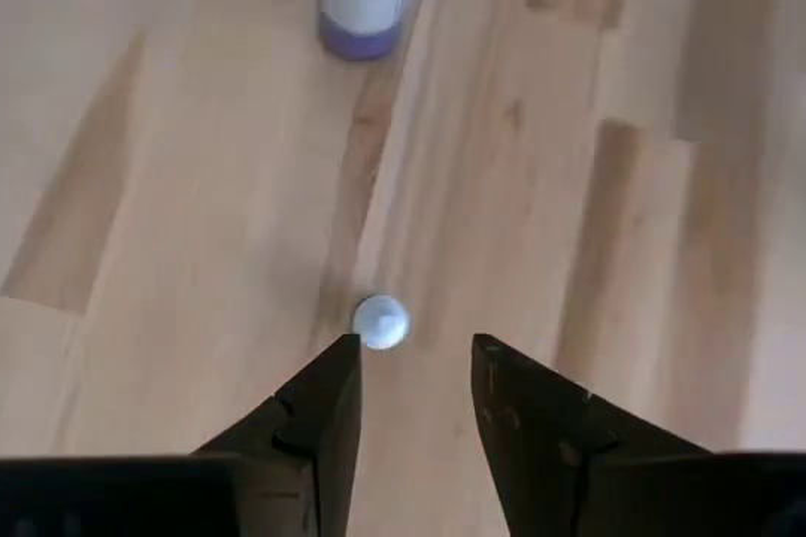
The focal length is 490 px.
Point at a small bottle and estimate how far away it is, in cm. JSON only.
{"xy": [361, 24], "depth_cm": 17.1}
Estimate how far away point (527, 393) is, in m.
0.076
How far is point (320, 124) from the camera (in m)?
0.196
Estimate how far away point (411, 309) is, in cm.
19.3
